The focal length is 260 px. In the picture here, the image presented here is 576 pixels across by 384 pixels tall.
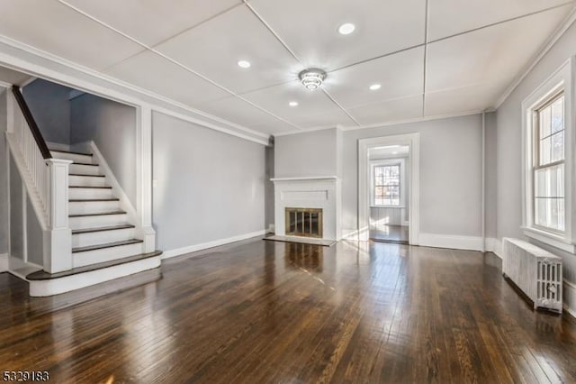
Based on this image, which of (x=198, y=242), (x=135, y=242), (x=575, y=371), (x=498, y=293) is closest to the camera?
(x=575, y=371)

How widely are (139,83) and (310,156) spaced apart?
3719 mm

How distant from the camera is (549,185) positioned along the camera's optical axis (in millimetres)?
2943

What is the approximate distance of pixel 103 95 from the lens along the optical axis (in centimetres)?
349

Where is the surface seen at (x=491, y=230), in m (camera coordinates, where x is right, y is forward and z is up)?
(3.74, 4.70, -0.70)

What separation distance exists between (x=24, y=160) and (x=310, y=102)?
165 inches

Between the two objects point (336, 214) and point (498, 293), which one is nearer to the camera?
point (498, 293)

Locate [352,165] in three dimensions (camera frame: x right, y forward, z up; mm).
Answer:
(1497, 5957, 617)

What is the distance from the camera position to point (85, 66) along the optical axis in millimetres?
3031

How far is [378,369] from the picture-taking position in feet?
5.30

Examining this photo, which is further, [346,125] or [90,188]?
[346,125]

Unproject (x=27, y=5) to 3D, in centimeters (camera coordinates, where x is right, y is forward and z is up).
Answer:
(-209, 206, 149)

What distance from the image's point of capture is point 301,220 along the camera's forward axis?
618 cm

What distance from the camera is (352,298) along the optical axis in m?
2.68

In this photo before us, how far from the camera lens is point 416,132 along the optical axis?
534 cm

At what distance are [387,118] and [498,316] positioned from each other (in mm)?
3977

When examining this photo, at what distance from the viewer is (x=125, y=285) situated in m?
3.08

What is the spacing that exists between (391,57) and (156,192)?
3.93 meters

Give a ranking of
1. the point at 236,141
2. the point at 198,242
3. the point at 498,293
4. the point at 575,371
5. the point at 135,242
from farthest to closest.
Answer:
1. the point at 236,141
2. the point at 198,242
3. the point at 135,242
4. the point at 498,293
5. the point at 575,371

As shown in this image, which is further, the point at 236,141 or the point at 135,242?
the point at 236,141

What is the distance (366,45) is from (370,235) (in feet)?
16.2

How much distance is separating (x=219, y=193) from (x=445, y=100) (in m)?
4.52

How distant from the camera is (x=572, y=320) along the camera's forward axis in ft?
7.25
